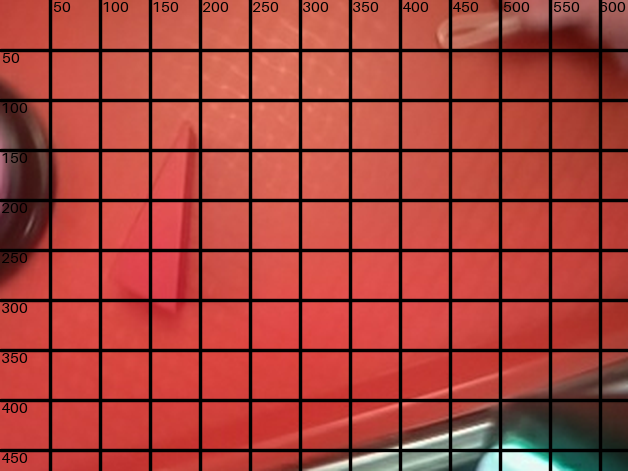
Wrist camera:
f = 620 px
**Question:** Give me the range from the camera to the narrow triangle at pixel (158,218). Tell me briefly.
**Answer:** Estimated at 9.2in.

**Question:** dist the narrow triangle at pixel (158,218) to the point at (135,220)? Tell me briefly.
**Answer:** Just about 0.4in.

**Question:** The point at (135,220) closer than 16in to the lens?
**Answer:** Yep.

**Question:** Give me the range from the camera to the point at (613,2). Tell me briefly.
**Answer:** That's 9.2in.

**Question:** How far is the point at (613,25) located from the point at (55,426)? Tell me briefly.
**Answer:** I get 10.4in.

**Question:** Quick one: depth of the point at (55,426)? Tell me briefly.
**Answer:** Its depth is about 9.3in.

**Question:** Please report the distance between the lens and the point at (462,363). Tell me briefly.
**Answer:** It's 9.8in away.

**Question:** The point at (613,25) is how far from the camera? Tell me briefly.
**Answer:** Its depth is about 9.3in.

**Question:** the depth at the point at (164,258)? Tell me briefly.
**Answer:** 9.2in.

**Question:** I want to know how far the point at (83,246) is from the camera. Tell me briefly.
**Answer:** Estimated at 9.5in.

